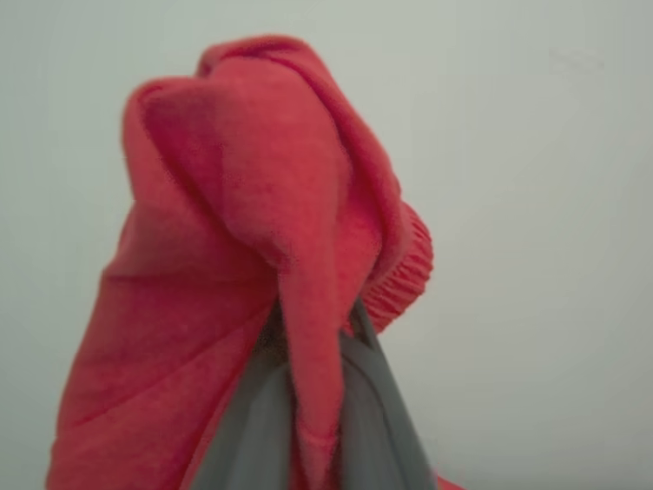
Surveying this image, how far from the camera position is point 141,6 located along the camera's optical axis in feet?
1.312

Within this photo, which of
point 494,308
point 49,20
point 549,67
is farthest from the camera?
point 494,308

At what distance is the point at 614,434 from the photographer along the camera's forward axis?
1.963 ft

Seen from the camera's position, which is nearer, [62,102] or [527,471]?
[62,102]

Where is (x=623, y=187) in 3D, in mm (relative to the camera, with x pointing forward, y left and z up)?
(499, -355, 70)

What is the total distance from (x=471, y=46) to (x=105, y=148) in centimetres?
39.3

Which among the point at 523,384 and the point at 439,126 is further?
the point at 523,384

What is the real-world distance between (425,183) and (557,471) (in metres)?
0.481

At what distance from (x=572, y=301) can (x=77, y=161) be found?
60.1 centimetres

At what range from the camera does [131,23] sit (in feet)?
1.322

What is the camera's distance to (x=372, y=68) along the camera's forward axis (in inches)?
17.16

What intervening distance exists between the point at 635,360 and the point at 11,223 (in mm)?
794

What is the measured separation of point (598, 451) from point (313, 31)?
689 mm

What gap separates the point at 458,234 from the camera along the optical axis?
1.614 ft

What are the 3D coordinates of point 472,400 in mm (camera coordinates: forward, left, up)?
(553, -193, -206)

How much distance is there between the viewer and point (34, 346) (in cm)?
46.7

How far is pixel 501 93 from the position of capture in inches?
17.96

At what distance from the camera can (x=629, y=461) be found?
24.22 inches

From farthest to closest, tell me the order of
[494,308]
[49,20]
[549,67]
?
[494,308] > [549,67] > [49,20]

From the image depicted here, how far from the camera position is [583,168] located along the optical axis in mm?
488

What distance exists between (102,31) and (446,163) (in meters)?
0.375

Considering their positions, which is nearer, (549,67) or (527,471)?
(549,67)

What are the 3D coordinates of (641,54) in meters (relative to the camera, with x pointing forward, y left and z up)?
(0.460, -0.350, 0.213)
